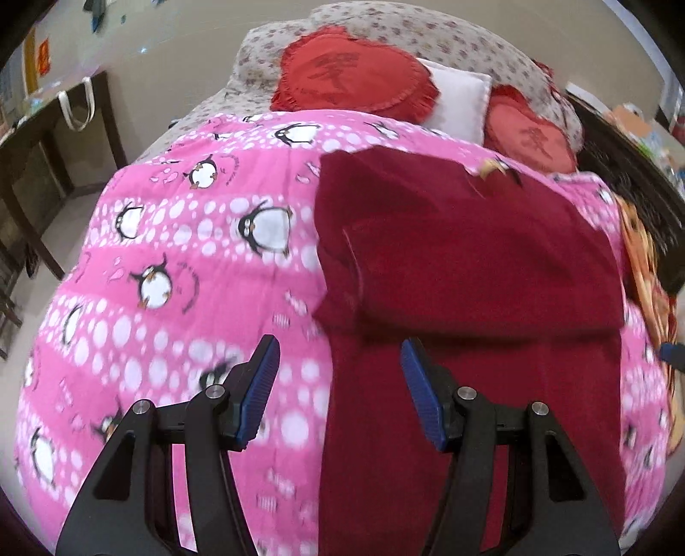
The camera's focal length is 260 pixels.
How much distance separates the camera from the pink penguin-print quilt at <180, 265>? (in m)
0.202 metres
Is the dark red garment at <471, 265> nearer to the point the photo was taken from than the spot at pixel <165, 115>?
yes
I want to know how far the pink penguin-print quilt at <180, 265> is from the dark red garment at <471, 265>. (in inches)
9.7 inches
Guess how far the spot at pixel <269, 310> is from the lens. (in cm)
20.1 centimetres
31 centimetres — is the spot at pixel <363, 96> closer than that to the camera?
no
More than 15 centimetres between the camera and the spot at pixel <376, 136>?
yes
